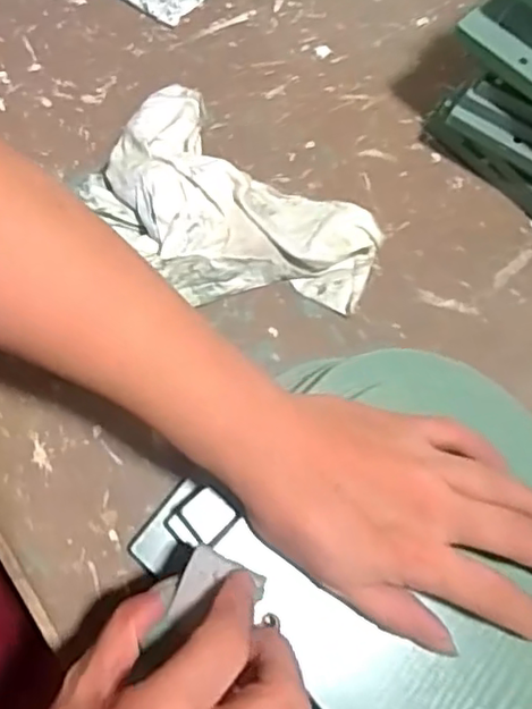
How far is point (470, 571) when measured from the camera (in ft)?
1.117

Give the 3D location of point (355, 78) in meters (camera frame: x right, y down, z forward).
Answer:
(0.066, -0.208, 0.487)

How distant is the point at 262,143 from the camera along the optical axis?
0.465m

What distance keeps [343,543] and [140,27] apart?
15.01 inches

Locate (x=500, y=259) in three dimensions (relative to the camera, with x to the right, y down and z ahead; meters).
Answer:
(0.151, -0.069, 0.469)

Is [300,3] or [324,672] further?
[300,3]

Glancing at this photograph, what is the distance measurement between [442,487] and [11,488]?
0.227m

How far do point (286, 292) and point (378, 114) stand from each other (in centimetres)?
15.7

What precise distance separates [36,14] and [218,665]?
17.67 inches

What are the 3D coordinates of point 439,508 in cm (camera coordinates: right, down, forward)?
(7.4, 6.3, 34.0)

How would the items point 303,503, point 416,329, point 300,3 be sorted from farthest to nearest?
point 300,3
point 416,329
point 303,503

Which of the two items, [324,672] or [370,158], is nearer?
[324,672]

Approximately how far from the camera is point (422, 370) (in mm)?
398

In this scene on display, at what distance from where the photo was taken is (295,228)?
433 millimetres

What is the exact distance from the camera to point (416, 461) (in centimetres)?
34.5

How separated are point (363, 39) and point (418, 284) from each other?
0.198m

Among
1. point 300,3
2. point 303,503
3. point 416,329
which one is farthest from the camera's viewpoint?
point 300,3

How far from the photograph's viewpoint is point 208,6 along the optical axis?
19.15 inches

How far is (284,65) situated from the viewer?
48.5 cm

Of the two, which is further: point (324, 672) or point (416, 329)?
point (416, 329)

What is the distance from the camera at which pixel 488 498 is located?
349 mm

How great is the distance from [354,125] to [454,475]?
0.840ft

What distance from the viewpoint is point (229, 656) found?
0.289 m
